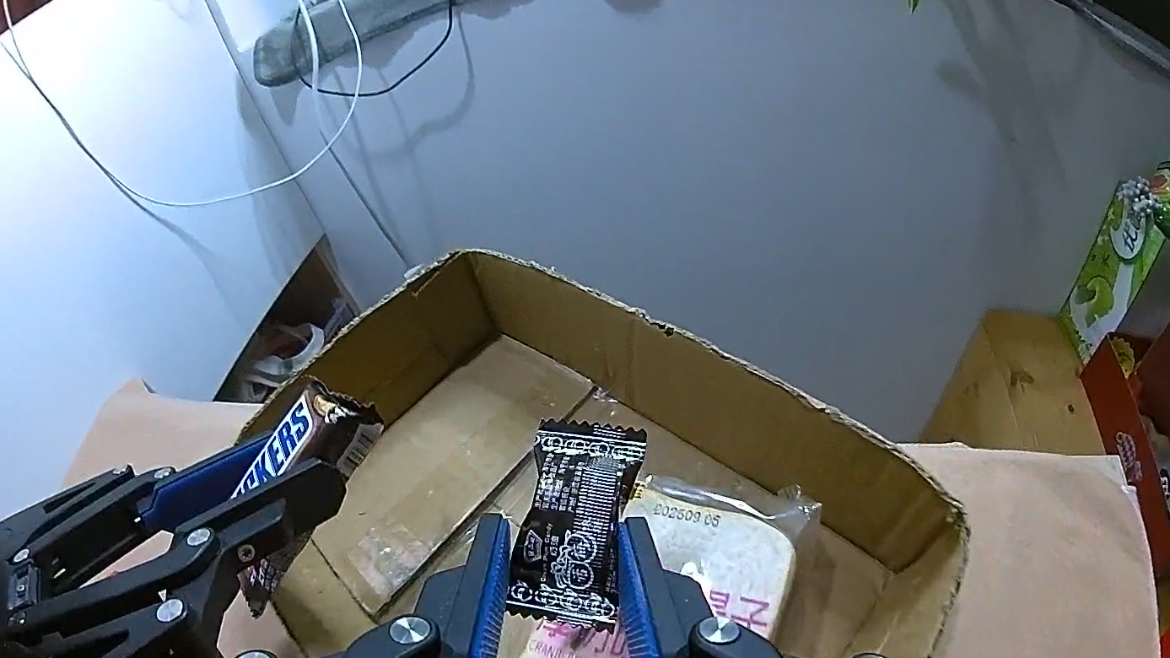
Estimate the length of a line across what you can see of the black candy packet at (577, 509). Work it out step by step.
Real size: about 4.9 cm
Edges: (558, 621), (592, 424)
Size in pixels = sqrt((592 - 558)^2 + (621 - 424)^2) = 200 px
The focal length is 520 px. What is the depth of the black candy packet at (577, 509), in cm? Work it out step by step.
Depth = focal length * real size / size in pixels = 520 * 4.9 / 200 = 12.7 cm
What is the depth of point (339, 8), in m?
0.41
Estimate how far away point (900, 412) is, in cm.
74.2
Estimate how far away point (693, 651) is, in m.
0.08
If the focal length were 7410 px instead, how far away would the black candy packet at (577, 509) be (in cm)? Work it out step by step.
Depth = focal length * real size / size in pixels = 7410 * 4.9 / 200 = 181.5 cm
